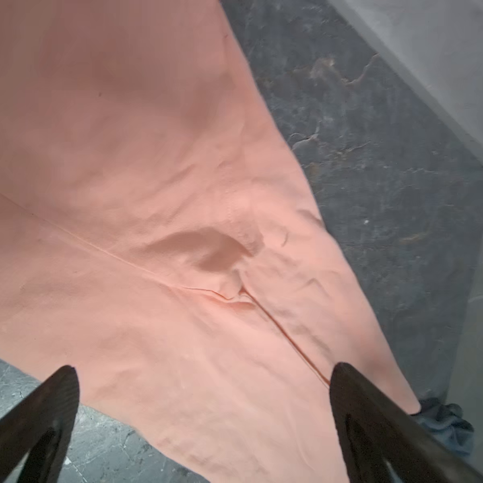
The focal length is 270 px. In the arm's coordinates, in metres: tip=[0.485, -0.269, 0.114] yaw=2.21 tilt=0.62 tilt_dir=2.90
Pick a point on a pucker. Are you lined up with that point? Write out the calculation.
Pucker: pixel (217, 254)
Spot straight below the gripper: (131, 301)
Error right in the image ≈ 0.066 m
Error up in the image ≈ 0.023 m
Image right, in the arm's axes = (cos(yaw), sin(yaw)) = (cos(2.21), sin(2.21)) = (-0.597, 0.803)
Image up, in the arm's axes = (-sin(yaw), cos(yaw)) = (-0.803, -0.597)
Move = error right * image right + error up * image up = 0.066 * (-0.597, 0.803) + 0.023 * (-0.803, -0.597) = (-0.058, 0.039) m
New position = tip + move = (0.485, -0.269) + (-0.058, 0.039) = (0.427, -0.230) m
Length of the move = sqrt((-0.058)^2 + 0.039^2) = 0.070 m
Lined up (within 0.02 m)? 0.070 >= 0.02, so no
